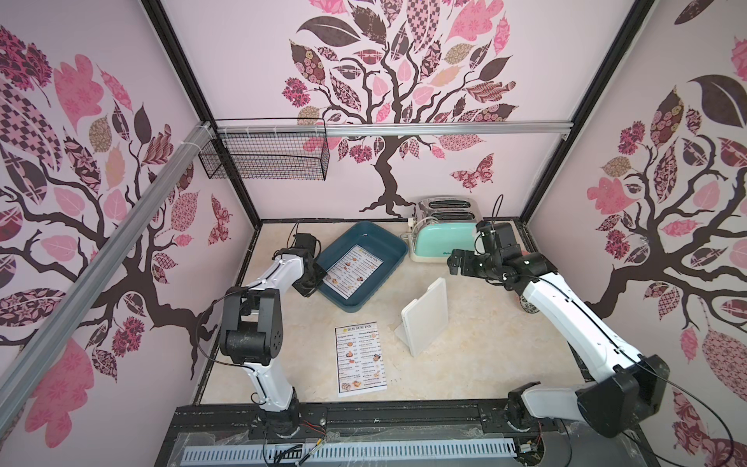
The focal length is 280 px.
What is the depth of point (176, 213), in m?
0.787
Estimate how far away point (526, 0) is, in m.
0.935
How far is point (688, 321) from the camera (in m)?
0.621
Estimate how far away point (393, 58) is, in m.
0.805
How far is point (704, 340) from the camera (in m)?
0.593
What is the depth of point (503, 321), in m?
0.941
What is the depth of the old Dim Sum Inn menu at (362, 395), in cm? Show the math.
Physical span ≈ 13.7 cm
Edges: (338, 397), (386, 393)
Span in pixels = sqrt((386 - 338)^2 + (397 - 393)^2) = 48 px
Depth = focal length * physical span / span in pixels = 280 * 13.7 / 48 = 79.9 cm
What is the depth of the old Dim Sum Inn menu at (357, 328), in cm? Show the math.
Physical span ≈ 14.3 cm
Edges: (335, 326), (379, 330)
Span in pixels = sqrt((379 - 335)^2 + (330 - 326)^2) = 44 px
Depth = focal length * physical span / span in pixels = 280 * 14.3 / 44 = 91.0 cm
